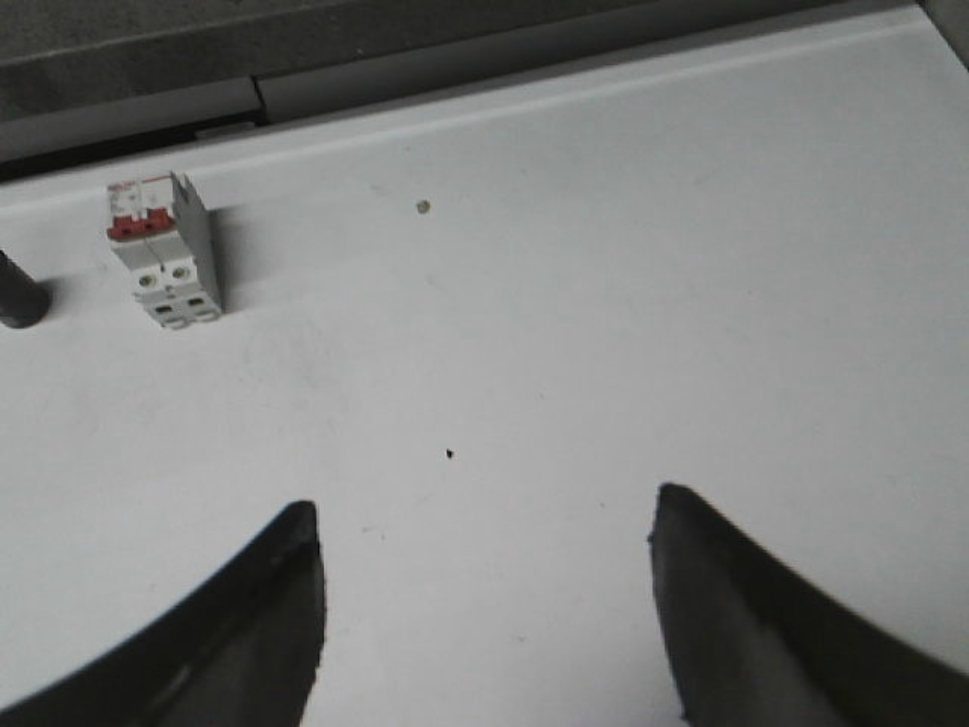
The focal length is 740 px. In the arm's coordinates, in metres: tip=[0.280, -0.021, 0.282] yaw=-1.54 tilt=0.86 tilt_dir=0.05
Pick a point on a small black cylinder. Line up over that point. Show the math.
Small black cylinder: at (24, 302)
Spot straight below the gripper: (515, 688)
Offset right in the image ≈ -0.268 m
Offset up in the image ≈ 0.198 m
Image right, in the arm's axes = (cos(yaw), sin(yaw)) = (cos(-1.54), sin(-1.54)) = (0.031, -1.000)
Image up, in the arm's axes = (-sin(yaw), cos(yaw)) = (1.000, 0.031)
Move = offset right × image right + offset up × image up = -0.268 × (0.031, -1.000) + 0.198 × (1.000, 0.031) = (0.190, 0.274) m
Goal = tip + move = (0.280, -0.021) + (0.190, 0.274) = (0.470, 0.253) m
Length of the move = √(0.190² + 0.274²) = 0.333 m
Lined up to begin with (within 0.02 m)? 0.333 ≥ 0.02, so no
